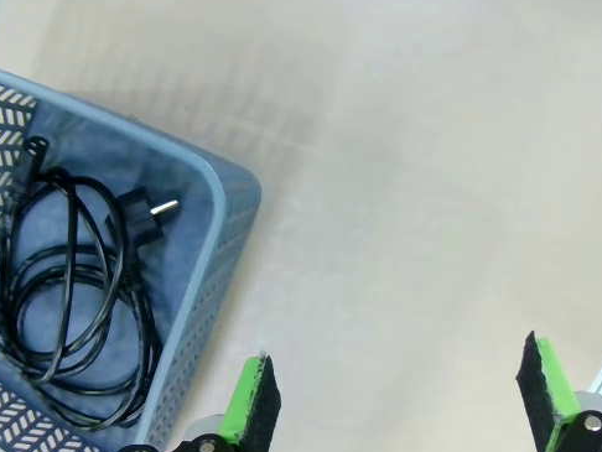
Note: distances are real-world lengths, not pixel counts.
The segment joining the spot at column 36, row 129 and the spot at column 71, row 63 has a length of 60 millimetres.
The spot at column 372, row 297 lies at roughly 302 millimetres from the camera.
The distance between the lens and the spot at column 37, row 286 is 320 millimetres.
